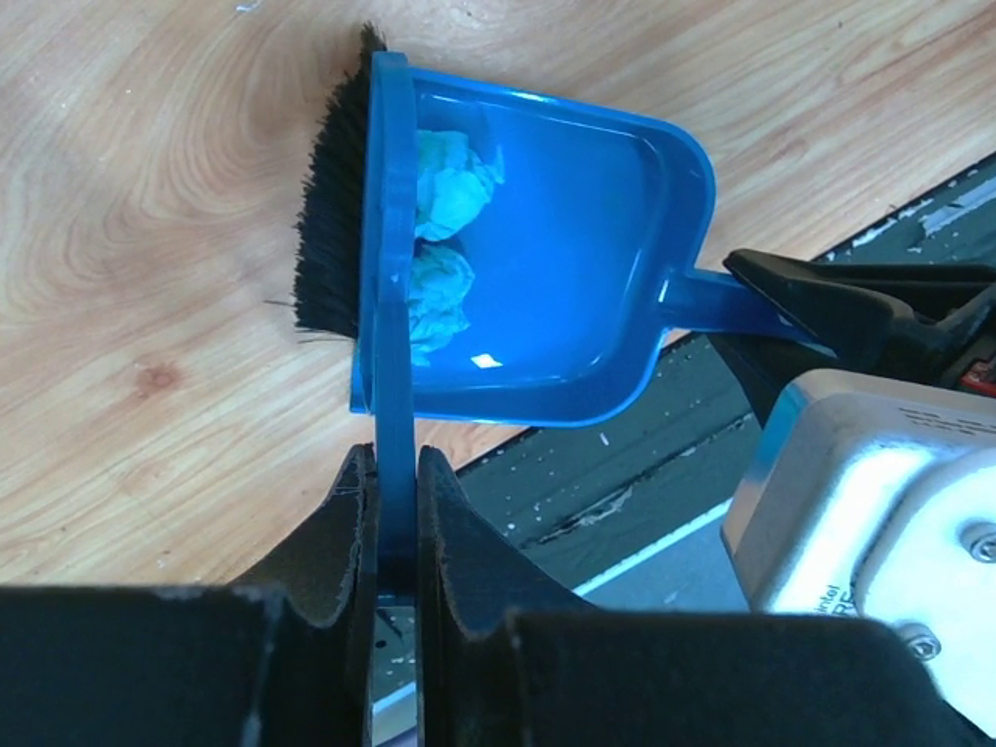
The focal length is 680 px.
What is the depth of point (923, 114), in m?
0.272
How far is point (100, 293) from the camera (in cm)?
22.0
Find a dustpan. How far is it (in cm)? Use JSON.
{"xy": [579, 245], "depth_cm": 24.2}
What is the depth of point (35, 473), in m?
0.250
